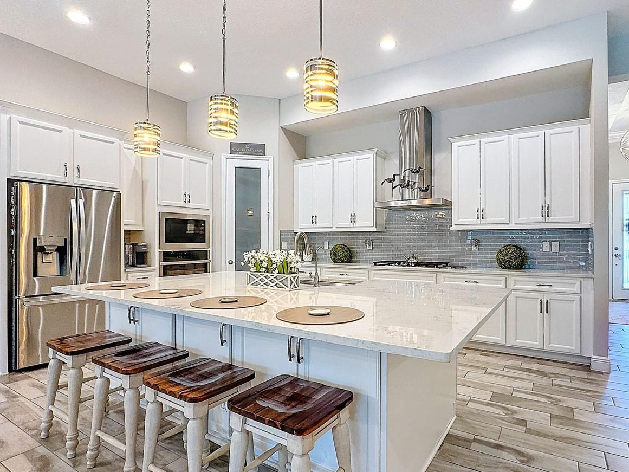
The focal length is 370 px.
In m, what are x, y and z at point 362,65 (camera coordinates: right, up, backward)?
(0.56, 1.91, -4.18)

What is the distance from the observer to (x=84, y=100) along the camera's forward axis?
14.8 feet

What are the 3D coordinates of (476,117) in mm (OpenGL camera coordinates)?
(1971, 1429, -4364)

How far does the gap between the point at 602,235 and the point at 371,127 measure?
3116 mm

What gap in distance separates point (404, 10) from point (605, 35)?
1.74m

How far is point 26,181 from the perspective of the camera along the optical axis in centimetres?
364

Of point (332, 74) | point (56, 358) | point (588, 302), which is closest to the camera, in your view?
point (332, 74)

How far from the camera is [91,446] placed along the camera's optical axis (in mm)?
2023

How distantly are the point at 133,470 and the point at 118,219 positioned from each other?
9.76ft

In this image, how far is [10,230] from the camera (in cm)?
355

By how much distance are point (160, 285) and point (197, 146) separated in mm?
3260

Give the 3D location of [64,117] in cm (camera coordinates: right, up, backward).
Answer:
(-236, 113, -383)

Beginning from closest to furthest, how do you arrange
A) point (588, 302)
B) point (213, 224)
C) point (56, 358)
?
1. point (56, 358)
2. point (588, 302)
3. point (213, 224)

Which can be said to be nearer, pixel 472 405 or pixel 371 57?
pixel 472 405

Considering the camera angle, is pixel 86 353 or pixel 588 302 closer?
pixel 86 353

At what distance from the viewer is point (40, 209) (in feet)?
12.1

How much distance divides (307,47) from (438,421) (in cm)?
359

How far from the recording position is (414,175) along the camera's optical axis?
4508 millimetres

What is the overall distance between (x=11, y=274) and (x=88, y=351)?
6.42ft

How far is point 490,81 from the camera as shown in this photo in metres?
3.60

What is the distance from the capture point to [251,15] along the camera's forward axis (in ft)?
11.0

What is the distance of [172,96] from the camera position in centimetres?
543

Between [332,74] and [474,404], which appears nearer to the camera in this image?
[332,74]
